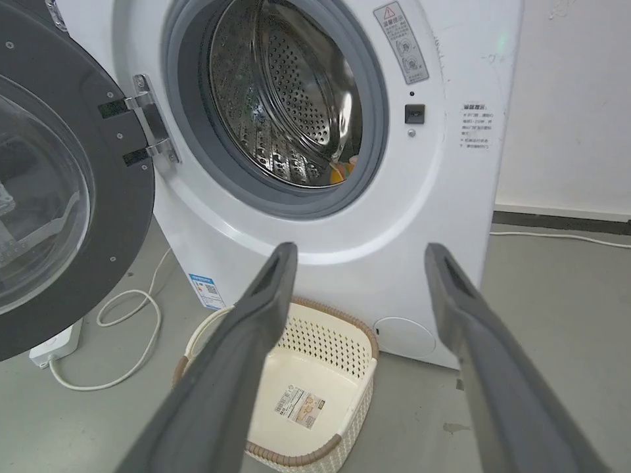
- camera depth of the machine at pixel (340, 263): 0.523 m
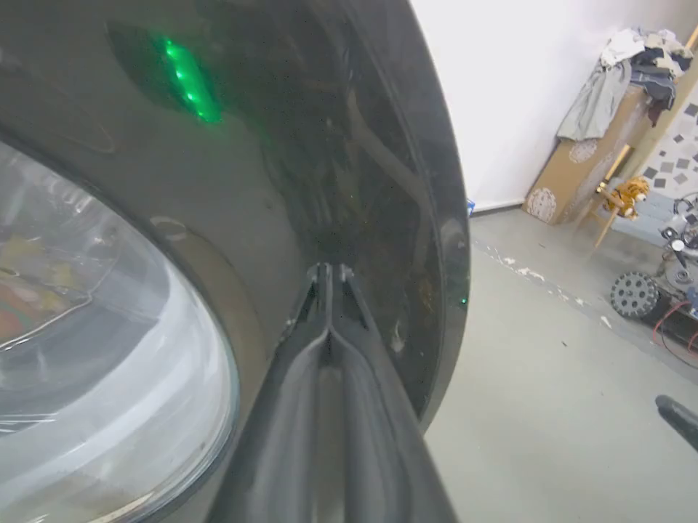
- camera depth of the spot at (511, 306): 1.406 m
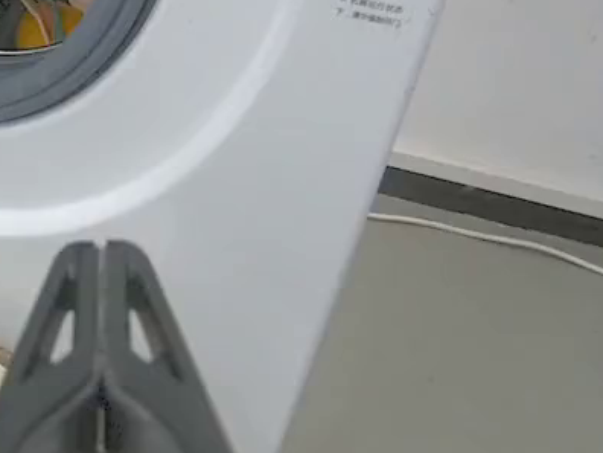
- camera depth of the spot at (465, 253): 1.007 m
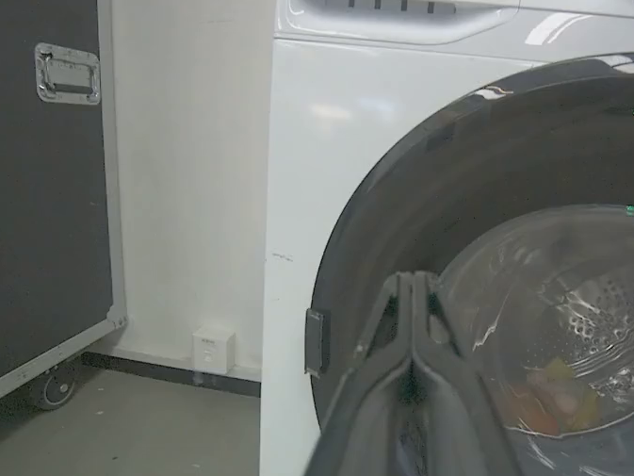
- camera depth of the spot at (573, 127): 0.279 m
